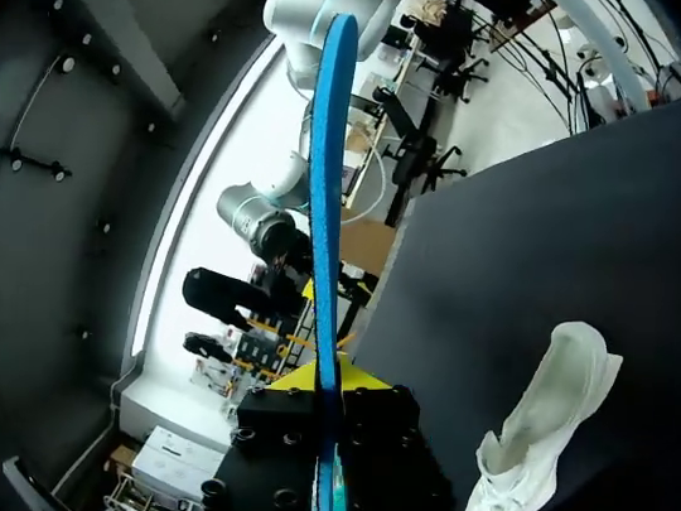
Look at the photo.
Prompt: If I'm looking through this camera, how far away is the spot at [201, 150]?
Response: Looks like 259.0 cm.

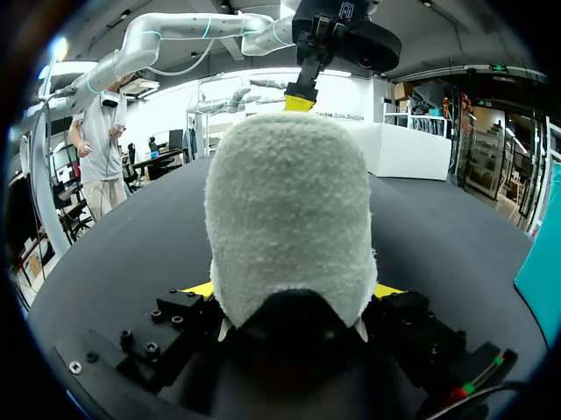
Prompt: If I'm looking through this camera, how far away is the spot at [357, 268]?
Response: Looks like 6.5 cm.

